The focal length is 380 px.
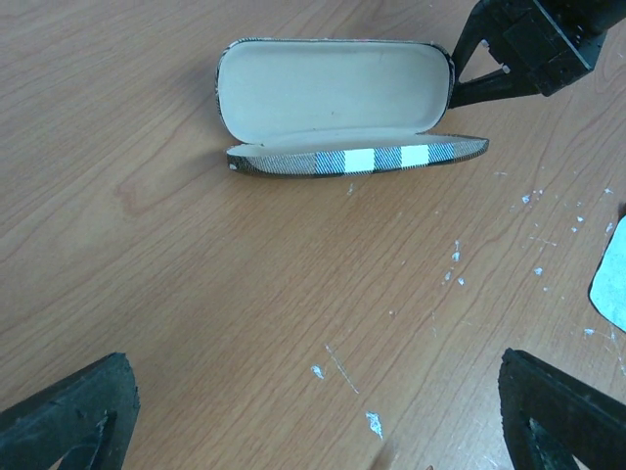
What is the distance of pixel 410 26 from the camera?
33.6 centimetres

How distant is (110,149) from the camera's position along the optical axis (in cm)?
22.9

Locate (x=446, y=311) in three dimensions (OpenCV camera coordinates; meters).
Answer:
(0.082, 0.045, 0.227)

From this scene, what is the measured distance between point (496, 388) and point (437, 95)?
0.192 meters

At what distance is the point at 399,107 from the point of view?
267 millimetres

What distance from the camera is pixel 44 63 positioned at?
0.804ft

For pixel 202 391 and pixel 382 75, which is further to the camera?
pixel 382 75

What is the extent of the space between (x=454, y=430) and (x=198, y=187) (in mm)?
197

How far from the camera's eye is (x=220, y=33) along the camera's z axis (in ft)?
0.941

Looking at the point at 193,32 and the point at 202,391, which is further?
the point at 193,32

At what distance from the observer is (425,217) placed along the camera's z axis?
25.3cm

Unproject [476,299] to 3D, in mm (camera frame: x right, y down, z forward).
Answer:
(103, 39, 235)

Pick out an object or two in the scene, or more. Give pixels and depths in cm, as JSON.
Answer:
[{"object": "open case", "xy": [329, 97], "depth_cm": 25.2}]

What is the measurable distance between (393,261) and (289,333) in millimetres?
78

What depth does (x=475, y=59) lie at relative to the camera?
1.097 ft

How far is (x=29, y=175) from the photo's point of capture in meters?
0.212

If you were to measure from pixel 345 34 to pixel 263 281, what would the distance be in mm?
223
